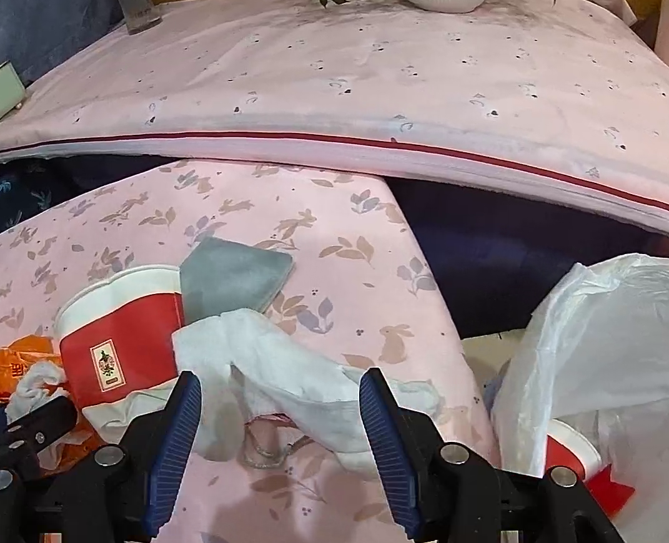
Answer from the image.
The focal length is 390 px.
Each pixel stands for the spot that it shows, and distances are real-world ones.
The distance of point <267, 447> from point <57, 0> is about 1150mm.
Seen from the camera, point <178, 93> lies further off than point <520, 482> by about 268mm.
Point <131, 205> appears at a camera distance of 311mm.
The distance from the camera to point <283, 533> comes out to 146mm.
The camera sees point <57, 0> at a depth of 631mm.
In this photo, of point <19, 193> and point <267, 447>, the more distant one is point <19, 193>.
